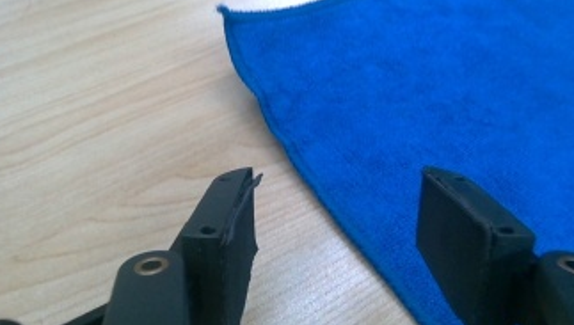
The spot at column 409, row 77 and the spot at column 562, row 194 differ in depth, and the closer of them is the spot at column 562, row 194.
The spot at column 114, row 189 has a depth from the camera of 15.4 centimetres.
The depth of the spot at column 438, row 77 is 19.1 centimetres.
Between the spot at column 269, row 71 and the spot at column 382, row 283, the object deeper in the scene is the spot at column 269, row 71.
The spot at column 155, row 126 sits 17.2 centimetres from the camera.
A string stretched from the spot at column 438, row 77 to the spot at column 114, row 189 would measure 15.8 centimetres.
